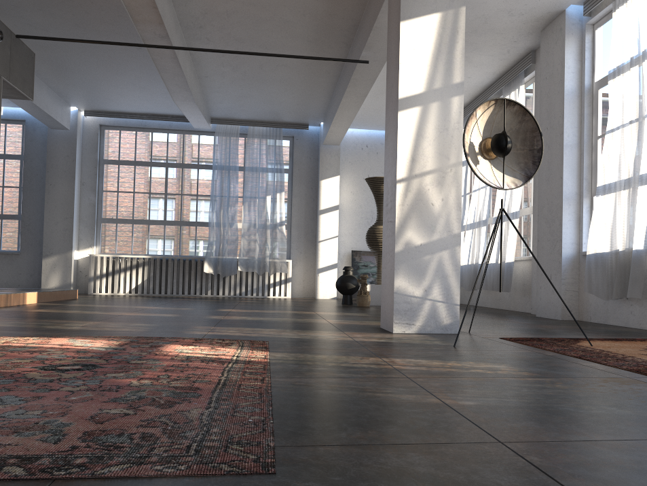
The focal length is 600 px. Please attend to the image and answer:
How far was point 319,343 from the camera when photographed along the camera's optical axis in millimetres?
4141

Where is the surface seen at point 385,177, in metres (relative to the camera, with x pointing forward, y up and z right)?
(5.64, 0.61, 0.59)

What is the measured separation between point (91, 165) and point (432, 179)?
10.5 m

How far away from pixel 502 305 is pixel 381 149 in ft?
18.2

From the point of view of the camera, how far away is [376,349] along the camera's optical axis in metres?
3.87

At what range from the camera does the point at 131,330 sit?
4.91 m

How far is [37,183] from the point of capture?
13512 millimetres

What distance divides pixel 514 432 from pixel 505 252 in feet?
26.7

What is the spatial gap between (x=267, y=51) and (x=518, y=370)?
771 centimetres

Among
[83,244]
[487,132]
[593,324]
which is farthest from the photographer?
[83,244]

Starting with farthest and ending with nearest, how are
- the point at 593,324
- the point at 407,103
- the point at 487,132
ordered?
1. the point at 593,324
2. the point at 407,103
3. the point at 487,132

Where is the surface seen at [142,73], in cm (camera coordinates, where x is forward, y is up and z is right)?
(1081, 296, -316)

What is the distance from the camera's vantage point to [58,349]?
3.40 meters

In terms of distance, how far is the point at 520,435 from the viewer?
172 centimetres

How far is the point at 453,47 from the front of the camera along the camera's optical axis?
17.3 feet

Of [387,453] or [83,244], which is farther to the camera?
[83,244]

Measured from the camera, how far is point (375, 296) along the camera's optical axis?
34.8 feet

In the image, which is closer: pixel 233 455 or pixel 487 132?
pixel 233 455

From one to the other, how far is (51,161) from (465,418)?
13113 millimetres

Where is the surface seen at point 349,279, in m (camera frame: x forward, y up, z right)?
(10.78, -0.65, 0.48)

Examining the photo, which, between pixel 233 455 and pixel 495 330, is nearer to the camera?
pixel 233 455

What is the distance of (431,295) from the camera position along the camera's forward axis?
5.13m

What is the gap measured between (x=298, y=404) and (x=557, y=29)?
7.34 m
